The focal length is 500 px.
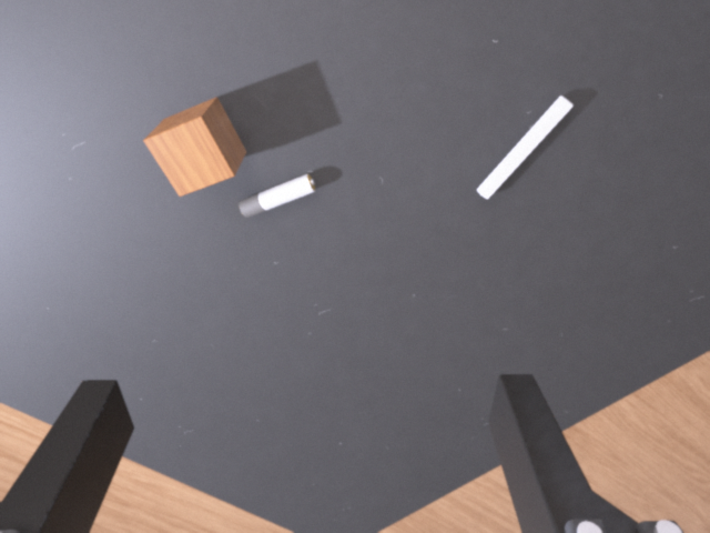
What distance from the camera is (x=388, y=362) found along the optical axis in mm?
368

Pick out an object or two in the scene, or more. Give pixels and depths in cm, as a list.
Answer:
- cube (196, 147): 24.0 cm
- battery (276, 195): 27.9 cm

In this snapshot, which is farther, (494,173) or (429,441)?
(429,441)

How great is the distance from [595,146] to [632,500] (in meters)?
2.31

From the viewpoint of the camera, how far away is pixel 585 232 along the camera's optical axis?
0.995 feet

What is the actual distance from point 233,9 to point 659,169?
243mm

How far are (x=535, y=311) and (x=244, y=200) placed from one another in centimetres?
20.6

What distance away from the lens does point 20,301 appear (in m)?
0.34

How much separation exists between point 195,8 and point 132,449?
362 mm

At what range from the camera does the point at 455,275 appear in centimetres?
32.3

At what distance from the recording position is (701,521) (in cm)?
215.2

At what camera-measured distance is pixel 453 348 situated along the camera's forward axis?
14.15 inches

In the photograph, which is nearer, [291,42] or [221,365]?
[291,42]

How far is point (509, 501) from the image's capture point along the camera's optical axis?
206.9cm

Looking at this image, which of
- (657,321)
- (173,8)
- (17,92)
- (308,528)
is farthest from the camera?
(308,528)

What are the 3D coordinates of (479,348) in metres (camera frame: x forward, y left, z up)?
(0.359, -0.090, -0.059)

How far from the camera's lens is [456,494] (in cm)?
204.3

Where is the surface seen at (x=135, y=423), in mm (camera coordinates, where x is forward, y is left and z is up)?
(410, 181, -130)
